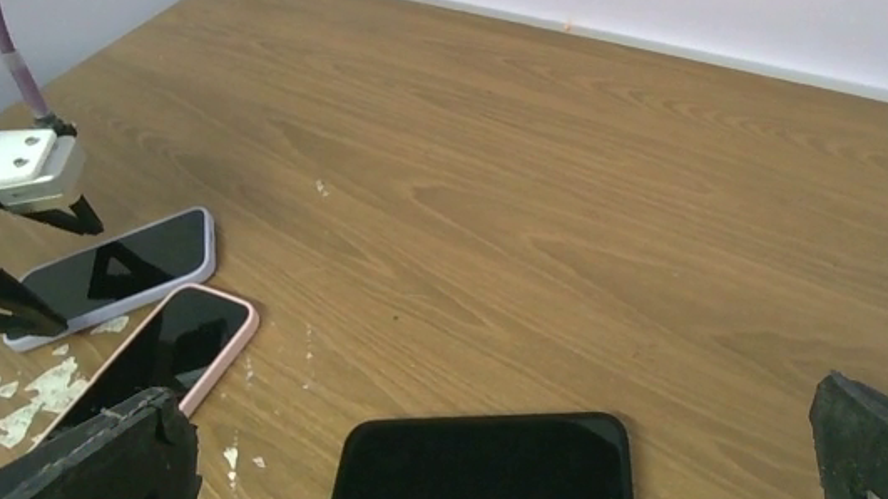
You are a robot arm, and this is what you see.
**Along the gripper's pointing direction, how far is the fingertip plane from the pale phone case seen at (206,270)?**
around 32.7 cm

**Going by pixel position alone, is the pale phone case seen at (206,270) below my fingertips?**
no

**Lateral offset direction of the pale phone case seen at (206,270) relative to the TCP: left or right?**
left

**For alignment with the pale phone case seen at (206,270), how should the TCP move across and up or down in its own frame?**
left: 21.3 cm; down: 18.2 cm

